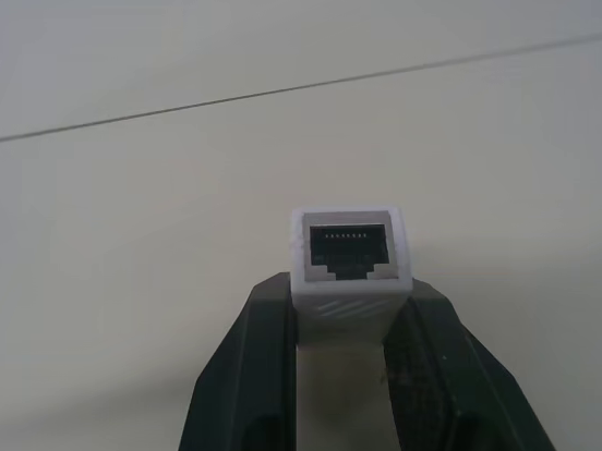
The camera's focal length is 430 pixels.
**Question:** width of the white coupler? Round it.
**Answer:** 0.02m

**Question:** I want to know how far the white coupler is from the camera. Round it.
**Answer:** 0.08m

